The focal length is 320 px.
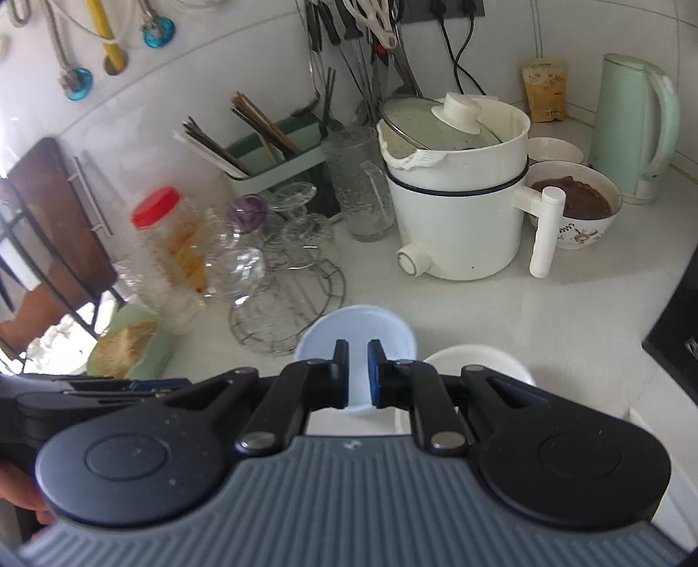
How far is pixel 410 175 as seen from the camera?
1.004 ft

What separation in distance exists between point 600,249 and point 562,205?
7.01 inches

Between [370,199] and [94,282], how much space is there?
0.49 metres

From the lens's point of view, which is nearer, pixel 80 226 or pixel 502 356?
pixel 502 356

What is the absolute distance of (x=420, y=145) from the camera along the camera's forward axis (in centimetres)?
27.6

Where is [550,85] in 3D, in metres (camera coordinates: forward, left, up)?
(0.605, -0.504, 0.463)

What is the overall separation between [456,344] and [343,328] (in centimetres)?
12.3

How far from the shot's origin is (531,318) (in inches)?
12.60

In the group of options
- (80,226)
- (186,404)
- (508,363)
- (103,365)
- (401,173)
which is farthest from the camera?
(80,226)

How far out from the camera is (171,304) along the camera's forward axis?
418mm

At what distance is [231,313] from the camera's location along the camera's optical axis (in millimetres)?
445

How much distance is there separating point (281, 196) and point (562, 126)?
728 millimetres

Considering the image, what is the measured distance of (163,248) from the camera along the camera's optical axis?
41.0 centimetres

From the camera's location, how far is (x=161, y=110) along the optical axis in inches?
16.04

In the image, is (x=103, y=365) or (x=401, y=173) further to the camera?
(x=103, y=365)

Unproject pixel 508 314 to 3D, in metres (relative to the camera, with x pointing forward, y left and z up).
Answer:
(0.334, -0.178, -0.054)

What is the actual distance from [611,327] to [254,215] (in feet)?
1.47

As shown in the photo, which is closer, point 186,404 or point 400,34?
point 186,404

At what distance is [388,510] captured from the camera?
0.125 ft

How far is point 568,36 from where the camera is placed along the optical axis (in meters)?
0.51

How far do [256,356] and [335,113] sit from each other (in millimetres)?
393

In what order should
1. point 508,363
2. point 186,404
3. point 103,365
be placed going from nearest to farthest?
point 186,404 < point 508,363 < point 103,365

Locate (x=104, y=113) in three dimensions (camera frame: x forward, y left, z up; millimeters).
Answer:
(361, 400, 250)
